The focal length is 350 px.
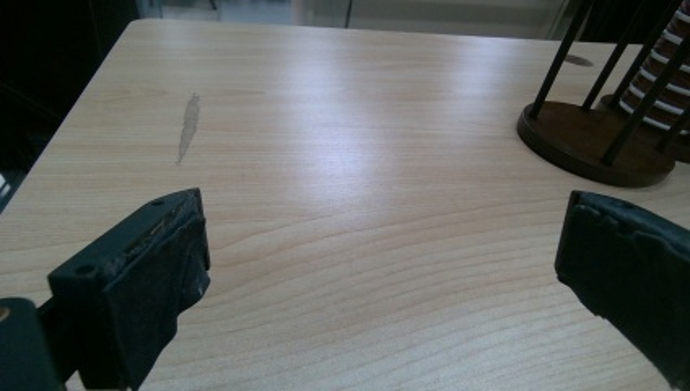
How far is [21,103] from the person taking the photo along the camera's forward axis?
1.010 m

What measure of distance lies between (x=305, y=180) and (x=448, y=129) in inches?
5.15

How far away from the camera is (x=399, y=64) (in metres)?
0.374

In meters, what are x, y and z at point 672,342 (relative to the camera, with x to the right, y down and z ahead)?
(0.060, 0.027, 0.065)

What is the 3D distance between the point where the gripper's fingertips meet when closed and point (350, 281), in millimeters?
50

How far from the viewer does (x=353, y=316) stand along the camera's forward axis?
0.140m

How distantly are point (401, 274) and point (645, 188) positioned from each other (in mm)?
203

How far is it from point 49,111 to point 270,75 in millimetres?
1117

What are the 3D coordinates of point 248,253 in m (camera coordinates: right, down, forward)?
(-0.043, 0.026, 0.158)

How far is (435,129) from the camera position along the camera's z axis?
0.885 ft

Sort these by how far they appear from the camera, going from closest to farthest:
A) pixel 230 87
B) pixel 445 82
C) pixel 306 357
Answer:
pixel 306 357 < pixel 230 87 < pixel 445 82

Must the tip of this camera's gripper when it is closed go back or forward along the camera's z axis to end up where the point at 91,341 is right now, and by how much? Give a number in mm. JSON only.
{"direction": "back", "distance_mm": 58}

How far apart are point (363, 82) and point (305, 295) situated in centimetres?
23.2

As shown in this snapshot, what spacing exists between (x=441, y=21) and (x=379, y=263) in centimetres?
168.5

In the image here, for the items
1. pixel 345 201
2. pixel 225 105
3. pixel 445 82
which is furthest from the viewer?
pixel 445 82

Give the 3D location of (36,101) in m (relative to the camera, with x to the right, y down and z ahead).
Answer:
(-0.909, -0.277, 1.032)

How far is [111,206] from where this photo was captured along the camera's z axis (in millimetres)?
170

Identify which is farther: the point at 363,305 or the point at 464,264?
the point at 464,264

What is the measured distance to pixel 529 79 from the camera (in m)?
0.388

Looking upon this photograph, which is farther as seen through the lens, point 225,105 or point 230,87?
point 230,87

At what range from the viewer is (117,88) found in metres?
0.261

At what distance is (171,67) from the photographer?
0.987ft

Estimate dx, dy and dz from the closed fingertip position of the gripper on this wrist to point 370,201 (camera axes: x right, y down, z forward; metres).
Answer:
(0.004, -0.005, 0.082)

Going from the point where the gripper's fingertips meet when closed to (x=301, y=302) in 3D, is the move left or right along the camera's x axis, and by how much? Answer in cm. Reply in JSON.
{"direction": "left", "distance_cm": 2.7}

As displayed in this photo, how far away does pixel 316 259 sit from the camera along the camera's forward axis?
0.160 m

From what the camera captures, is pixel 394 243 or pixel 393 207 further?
pixel 393 207

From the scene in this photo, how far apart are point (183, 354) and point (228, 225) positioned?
63 mm
